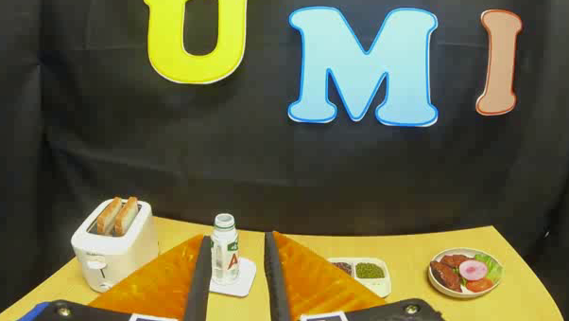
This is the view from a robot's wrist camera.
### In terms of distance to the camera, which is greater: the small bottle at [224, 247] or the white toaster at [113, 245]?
the small bottle

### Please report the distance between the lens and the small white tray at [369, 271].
64.7cm

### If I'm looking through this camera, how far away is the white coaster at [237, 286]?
58.1cm

